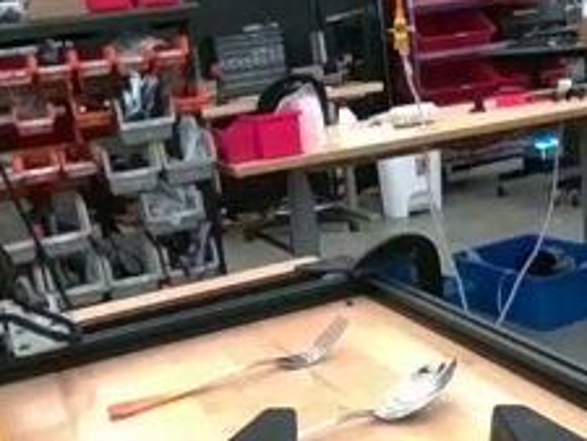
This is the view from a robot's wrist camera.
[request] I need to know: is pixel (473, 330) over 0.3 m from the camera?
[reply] Yep
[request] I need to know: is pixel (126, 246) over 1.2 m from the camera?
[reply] Yep
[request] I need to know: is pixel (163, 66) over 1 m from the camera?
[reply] Yep
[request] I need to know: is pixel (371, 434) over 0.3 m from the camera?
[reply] Yep
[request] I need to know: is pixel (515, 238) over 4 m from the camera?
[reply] Nope
